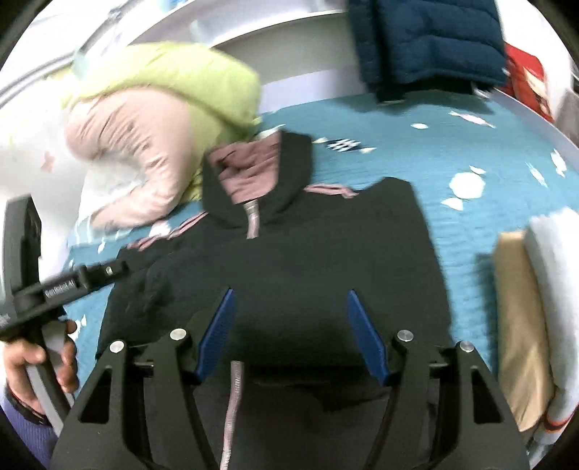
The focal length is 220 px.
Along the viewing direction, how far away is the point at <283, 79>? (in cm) 74.5 centimeters
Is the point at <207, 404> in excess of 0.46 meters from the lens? no
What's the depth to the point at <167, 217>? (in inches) 20.6 inches
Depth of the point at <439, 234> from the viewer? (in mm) 288 millimeters
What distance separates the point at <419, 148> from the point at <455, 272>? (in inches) 13.6 inches
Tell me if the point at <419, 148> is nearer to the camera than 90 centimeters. yes
